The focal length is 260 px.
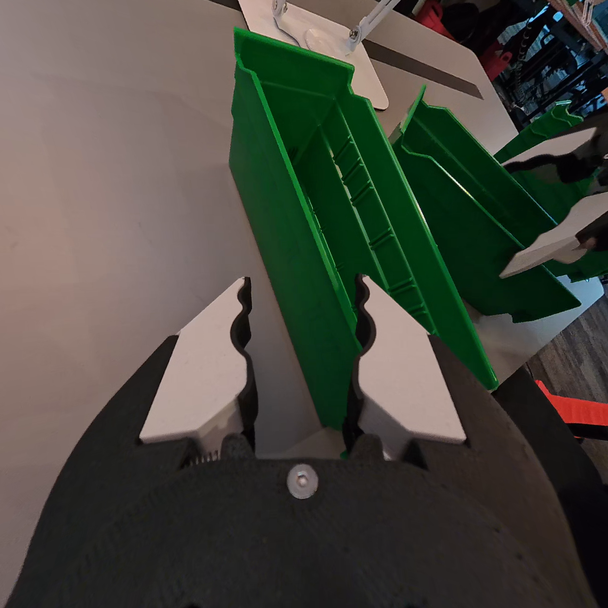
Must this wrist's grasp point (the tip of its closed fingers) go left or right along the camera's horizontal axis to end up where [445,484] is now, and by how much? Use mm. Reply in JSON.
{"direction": "right", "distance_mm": 27}

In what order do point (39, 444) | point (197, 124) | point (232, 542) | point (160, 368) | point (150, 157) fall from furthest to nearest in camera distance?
point (197, 124) → point (150, 157) → point (39, 444) → point (160, 368) → point (232, 542)

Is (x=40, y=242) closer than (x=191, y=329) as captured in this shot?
No

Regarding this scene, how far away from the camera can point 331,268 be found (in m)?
0.149

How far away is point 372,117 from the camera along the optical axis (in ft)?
0.685

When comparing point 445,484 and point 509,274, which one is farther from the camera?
point 509,274

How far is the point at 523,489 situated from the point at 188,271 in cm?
21.9

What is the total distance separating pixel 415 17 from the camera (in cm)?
214.9

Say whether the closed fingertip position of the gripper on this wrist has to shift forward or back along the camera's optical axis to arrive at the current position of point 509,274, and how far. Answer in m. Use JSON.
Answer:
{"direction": "forward", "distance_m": 0.117}

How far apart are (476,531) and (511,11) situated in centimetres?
379.5

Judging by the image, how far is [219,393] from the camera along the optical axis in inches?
2.77

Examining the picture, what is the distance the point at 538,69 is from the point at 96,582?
4917 mm

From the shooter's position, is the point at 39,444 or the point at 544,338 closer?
the point at 39,444

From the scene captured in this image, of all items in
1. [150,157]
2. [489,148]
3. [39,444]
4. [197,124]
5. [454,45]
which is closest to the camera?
[39,444]

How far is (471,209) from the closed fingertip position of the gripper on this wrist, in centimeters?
21.7

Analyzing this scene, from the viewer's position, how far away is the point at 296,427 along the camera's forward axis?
0.210 m

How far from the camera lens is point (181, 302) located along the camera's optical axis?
199 millimetres

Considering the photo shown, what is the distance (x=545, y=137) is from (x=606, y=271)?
0.240 m

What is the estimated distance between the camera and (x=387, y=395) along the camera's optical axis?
0.070 meters

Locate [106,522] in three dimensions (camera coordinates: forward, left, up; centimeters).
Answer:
(4.7, 3.6, -4.0)

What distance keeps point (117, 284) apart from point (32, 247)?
5.3 cm

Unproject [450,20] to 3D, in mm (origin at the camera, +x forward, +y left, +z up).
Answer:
(2028, -1164, 2257)

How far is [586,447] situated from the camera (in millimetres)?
1677

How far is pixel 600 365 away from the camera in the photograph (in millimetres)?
2143

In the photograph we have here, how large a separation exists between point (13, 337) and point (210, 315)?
5.77 inches

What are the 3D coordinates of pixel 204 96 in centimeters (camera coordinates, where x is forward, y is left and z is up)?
(26.7, 10.4, 21.7)

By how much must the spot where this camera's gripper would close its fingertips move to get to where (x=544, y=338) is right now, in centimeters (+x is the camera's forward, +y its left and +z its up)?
(28.0, -40.8, -7.5)
